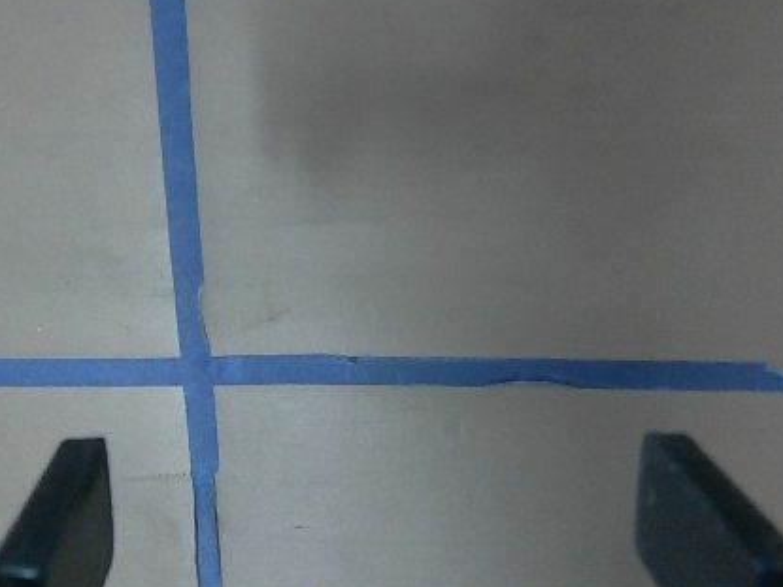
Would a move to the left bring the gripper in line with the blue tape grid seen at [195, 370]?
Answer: Yep.
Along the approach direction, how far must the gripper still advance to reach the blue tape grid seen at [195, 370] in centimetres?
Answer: Approximately 12.3 cm.
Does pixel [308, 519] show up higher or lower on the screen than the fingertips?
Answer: Lower.
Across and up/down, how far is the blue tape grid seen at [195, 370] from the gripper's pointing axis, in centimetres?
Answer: 5.2 cm left / 2.9 cm down.
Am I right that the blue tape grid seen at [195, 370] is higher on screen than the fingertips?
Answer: Yep.
